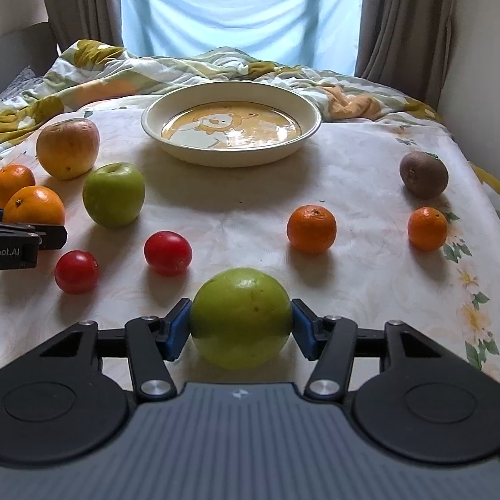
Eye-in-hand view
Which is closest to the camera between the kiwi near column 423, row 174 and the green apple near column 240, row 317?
the green apple
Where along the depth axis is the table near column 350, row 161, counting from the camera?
28.5cm
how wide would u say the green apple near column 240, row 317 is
4.4cm
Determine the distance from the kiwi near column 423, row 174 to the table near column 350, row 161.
8.2cm
